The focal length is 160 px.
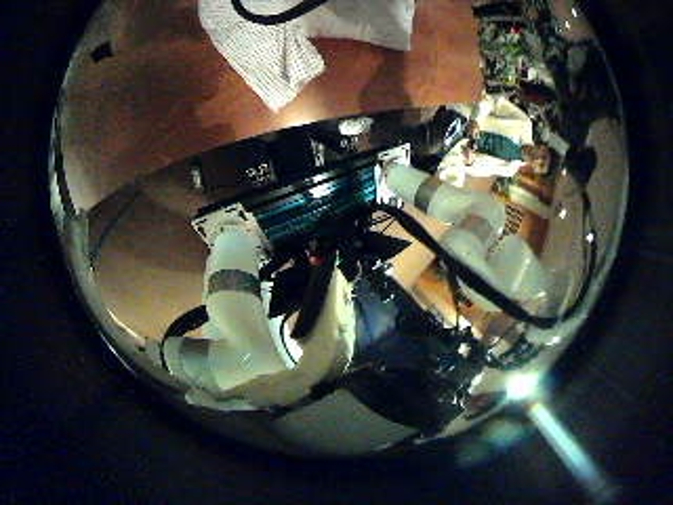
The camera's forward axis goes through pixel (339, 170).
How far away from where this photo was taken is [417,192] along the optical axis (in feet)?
1.132

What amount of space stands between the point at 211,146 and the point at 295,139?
496 millimetres

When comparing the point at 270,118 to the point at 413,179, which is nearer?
the point at 270,118

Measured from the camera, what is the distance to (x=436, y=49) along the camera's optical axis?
32.0 centimetres

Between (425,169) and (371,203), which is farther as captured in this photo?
(425,169)

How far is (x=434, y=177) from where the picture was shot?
34.2 cm

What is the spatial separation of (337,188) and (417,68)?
357mm

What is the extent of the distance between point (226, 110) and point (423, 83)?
42.7 cm

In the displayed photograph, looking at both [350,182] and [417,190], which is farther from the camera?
[350,182]

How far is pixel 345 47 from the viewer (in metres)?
0.234

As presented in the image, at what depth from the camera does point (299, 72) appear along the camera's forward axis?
19.0cm

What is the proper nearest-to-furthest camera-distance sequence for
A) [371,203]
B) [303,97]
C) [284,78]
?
[284,78] → [303,97] → [371,203]

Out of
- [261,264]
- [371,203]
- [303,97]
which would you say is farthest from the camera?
[371,203]

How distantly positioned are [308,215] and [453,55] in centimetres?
64.5

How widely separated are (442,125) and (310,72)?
839mm

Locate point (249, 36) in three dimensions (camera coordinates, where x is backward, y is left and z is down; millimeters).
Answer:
(-156, 123, -183)

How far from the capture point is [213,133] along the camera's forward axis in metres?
0.193

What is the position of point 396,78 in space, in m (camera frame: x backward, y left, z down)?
(-0.301, -0.124, -0.196)

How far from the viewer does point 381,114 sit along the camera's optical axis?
1135 millimetres

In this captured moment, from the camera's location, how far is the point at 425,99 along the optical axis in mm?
361

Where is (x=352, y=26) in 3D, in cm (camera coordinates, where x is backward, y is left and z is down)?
(-20.5, -2.2, -24.0)

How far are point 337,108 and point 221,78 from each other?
192 mm

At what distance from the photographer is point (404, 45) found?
0.868 ft
